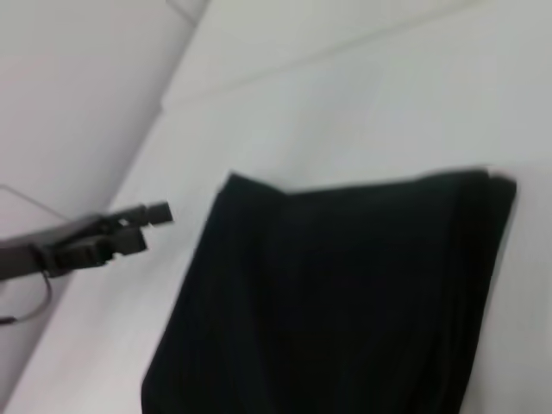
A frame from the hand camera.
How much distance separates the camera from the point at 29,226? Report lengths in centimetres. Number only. 80.1
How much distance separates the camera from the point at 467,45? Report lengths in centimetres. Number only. 39.1
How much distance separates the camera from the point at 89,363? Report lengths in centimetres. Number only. 60.1
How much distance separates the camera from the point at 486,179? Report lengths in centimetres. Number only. 31.5
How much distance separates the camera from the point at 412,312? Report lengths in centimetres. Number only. 30.2
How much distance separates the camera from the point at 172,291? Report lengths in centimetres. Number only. 54.1
